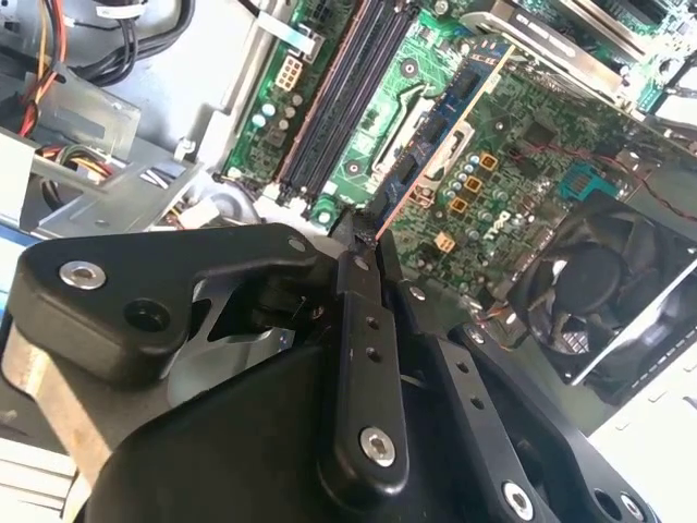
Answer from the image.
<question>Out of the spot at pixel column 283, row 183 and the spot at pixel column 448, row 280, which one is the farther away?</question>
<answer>the spot at pixel column 448, row 280</answer>
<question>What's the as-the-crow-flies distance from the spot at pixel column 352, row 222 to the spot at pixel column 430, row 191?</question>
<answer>18.0 centimeters</answer>
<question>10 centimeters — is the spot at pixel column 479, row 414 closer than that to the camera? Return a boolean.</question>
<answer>true</answer>
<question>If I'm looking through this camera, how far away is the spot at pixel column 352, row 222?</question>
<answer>15.1 centimeters</answer>
